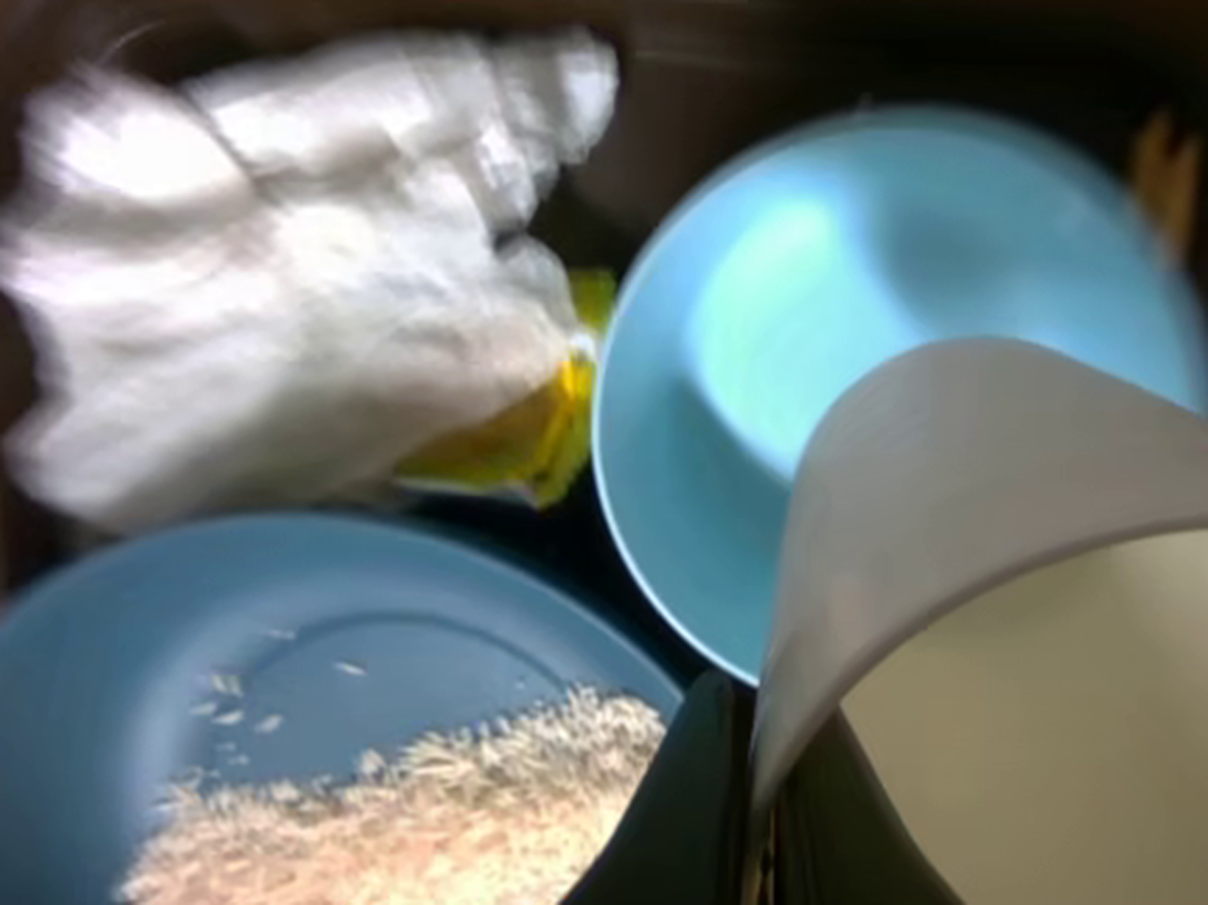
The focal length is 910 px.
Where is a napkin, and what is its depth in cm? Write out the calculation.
Position in the image: (276, 250)
Endpoints: (15, 302), (557, 261)
Size in the image = sqrt((557 - 15)^2 + (302 - 261)^2) = 544 px
Actual size ≈ 11.7 cm
Distance = focal length * actual size / size in the image = 910 * 11.7 / 544 = 19.6 cm
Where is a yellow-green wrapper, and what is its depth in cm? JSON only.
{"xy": [511, 432], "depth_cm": 20.7}
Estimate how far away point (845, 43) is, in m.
0.21
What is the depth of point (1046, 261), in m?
0.18
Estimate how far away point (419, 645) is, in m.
0.24
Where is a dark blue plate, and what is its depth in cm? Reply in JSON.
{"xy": [163, 671], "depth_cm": 23.2}
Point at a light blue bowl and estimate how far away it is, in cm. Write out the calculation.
Position in the image: (889, 334)
Endpoints: (603, 503), (1129, 199)
Size in the image = sqrt((1129 - 603)^2 + (503 - 199)^2) = 608 px
Actual size ≈ 11.9 cm
Distance = focal length * actual size / size in the image = 910 * 11.9 / 608 = 17.8 cm
